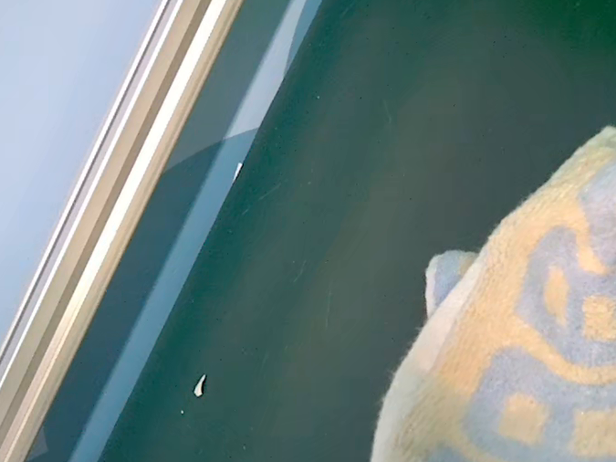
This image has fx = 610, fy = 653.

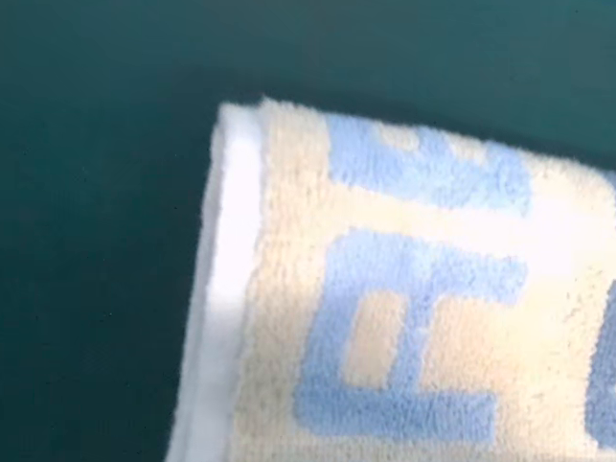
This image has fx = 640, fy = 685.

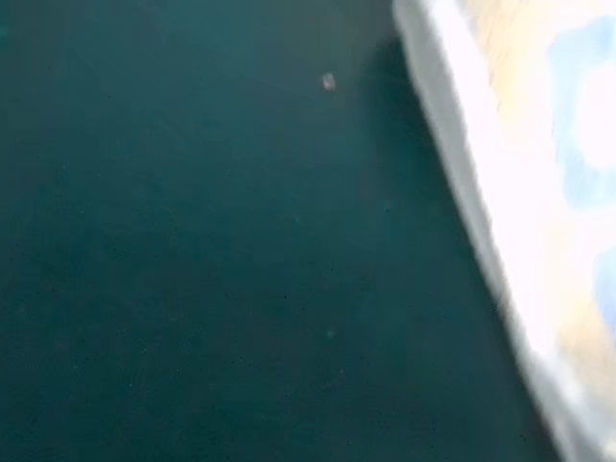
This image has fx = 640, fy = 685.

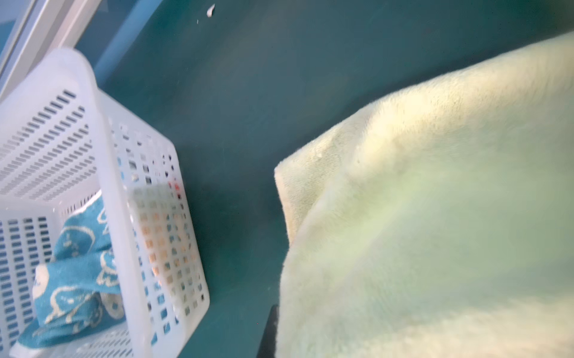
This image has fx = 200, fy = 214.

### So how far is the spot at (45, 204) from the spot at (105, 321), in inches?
about 7.7 in

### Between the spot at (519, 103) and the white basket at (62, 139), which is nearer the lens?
the spot at (519, 103)

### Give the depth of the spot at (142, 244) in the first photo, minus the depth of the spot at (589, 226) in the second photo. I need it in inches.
10.8 in

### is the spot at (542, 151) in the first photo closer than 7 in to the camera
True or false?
false

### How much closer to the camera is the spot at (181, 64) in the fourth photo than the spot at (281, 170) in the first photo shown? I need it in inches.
5.1 in

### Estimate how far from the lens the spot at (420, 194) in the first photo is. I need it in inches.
about 11.0 in

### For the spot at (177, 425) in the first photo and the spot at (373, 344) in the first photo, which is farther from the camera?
the spot at (177, 425) in the first photo

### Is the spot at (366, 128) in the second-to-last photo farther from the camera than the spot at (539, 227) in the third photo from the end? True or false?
true

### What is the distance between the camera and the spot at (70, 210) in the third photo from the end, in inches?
about 5.1 in

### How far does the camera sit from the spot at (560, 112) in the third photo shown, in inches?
about 4.8 in

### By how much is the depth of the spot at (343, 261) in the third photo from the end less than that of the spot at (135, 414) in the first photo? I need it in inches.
11.8 in

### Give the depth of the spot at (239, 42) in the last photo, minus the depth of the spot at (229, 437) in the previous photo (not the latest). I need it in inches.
3.7 in

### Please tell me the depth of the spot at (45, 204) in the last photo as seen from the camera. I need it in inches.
about 12.0 in

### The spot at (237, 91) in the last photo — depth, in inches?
about 8.5 in

